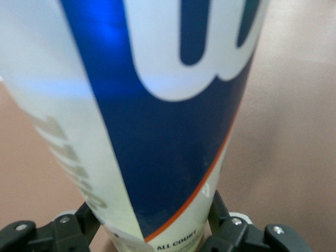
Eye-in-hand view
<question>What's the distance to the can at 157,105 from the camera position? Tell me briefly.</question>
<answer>The depth of the can at 157,105 is 56mm.</answer>
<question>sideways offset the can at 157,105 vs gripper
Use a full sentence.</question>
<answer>Laterally, the can at 157,105 lies away from the gripper tips by 7mm right.</answer>
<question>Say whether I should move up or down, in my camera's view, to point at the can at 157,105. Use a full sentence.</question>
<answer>Seen from the hand camera, aiming at the can at 157,105 calls for a shift up.</answer>
